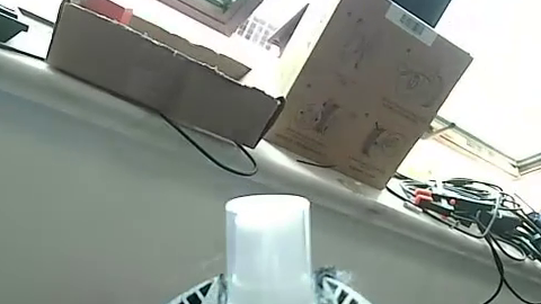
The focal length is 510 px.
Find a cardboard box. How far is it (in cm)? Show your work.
Pixel: (369, 73)
Edge pixels: (288, 42), (424, 131)
Span in pixels = sqrt((424 - 288)**2 + (131 - 42)**2) = 163 px
Real span ~ 18.8 cm
Depth = focal length * real span / span in pixels = 510 * 18.8 / 163 = 58.8 cm
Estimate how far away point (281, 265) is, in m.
0.118
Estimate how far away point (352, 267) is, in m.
0.638
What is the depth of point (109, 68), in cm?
38.6
